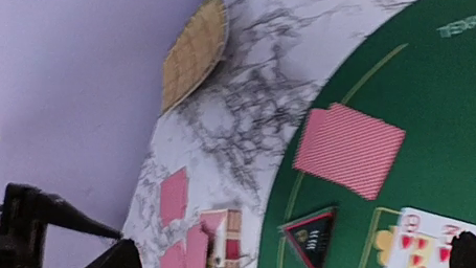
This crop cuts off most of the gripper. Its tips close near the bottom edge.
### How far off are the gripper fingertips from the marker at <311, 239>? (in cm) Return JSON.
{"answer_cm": 23.6}

